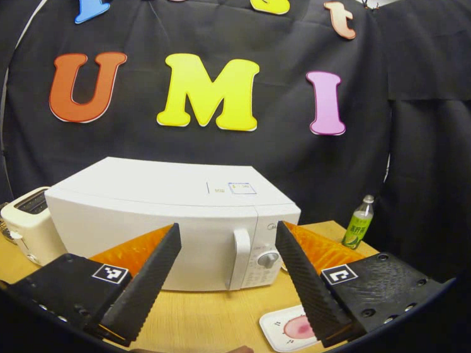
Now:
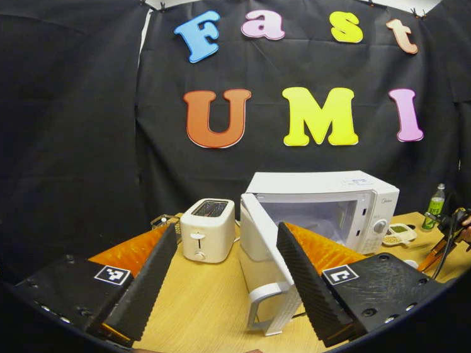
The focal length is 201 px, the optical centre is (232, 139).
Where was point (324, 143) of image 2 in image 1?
[210, 125]
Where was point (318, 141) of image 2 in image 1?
[202, 122]
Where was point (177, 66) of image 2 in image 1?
[62, 28]
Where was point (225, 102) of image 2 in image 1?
[95, 67]
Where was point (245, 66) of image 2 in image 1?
[131, 27]
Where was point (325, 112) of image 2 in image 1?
[216, 86]
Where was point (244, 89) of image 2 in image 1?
[120, 52]
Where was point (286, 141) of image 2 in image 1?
[160, 118]
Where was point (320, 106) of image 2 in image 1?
[212, 78]
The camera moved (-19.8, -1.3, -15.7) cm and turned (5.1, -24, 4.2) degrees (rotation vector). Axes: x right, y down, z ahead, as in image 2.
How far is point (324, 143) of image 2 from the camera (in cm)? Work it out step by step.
Same point in image 1: (210, 125)
Lens distortion: too large to triangulate
Estimated depth ≈ 78.6 cm
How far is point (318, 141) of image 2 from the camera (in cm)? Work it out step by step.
Same point in image 1: (202, 122)
Lens distortion: too large to triangulate
Estimated depth ≈ 79.3 cm
